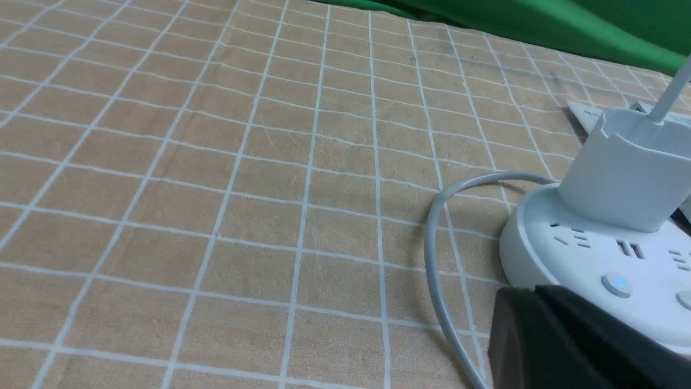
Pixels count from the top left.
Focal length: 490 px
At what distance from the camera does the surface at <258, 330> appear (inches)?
9.5 in.
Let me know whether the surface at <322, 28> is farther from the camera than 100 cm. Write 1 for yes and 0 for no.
0
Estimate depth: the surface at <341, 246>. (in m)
0.297 m.
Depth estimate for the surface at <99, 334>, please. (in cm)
22.7 cm.
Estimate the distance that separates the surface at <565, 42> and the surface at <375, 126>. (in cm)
36.4 cm.
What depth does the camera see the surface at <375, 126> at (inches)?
16.2 in.
